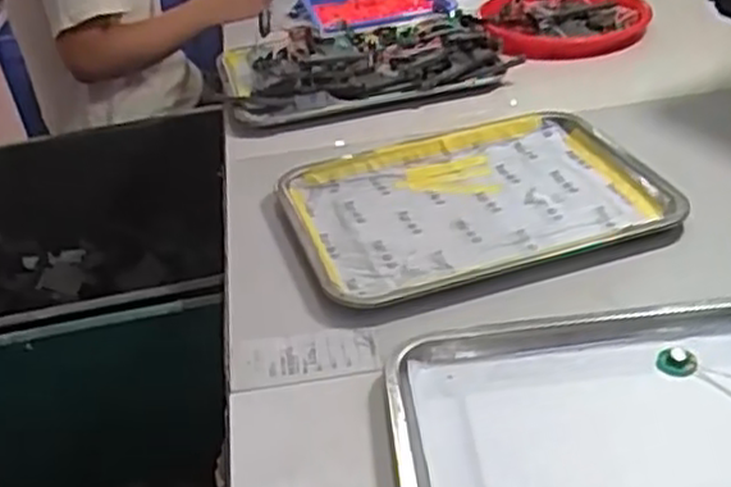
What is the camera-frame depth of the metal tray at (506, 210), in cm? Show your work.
Opposite edges: (301, 252), (647, 166)
True span parallel to the image plane ~ 35.2 cm
Apparent span = sqrt((647 - 301)**2 + (252 - 166)**2) = 357 px
Focal length ~ 830 px
Distance = focal length * true span / apparent span = 830 * 35.2 / 357 = 81.8 cm
